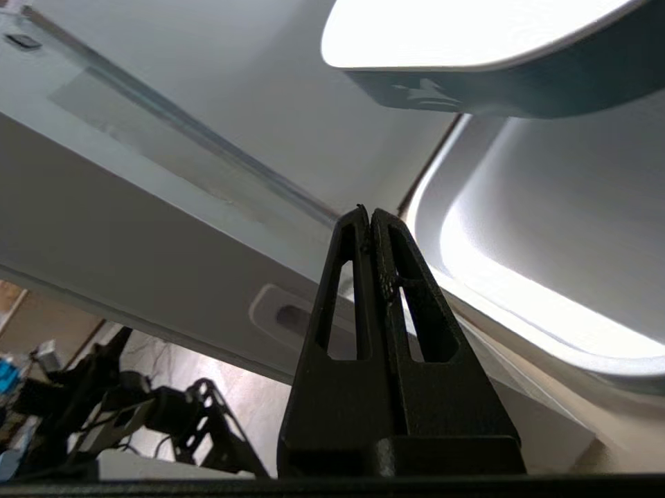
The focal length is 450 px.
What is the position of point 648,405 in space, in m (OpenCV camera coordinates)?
(0.237, 0.118, 0.338)

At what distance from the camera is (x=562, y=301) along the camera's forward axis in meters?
0.42

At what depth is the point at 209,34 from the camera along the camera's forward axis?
49.6 centimetres

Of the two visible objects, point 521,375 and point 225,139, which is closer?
point 521,375

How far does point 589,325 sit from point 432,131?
340 millimetres

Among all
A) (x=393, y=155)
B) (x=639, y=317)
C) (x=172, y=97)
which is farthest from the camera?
(x=393, y=155)

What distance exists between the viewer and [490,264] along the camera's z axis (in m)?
0.50

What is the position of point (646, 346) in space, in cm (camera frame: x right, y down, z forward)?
(24.2, 7.5, 34.7)

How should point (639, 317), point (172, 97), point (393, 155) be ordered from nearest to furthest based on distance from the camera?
1. point (639, 317)
2. point (172, 97)
3. point (393, 155)

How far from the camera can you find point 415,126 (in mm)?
616

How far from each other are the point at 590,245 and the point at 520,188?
12.3 cm

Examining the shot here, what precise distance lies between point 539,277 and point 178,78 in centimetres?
43.3

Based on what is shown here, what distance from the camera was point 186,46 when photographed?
490mm

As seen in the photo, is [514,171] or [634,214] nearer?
[634,214]

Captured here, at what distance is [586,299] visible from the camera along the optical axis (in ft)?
1.32

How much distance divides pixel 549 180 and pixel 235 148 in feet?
1.17

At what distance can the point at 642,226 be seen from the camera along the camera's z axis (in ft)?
1.30

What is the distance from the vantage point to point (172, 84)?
0.49 metres

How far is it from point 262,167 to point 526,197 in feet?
1.02

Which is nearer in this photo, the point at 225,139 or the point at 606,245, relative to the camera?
the point at 606,245

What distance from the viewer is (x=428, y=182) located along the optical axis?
0.56 metres

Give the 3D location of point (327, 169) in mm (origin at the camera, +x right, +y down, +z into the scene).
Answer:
(-6, -103, 589)

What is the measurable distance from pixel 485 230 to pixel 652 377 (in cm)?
24.5
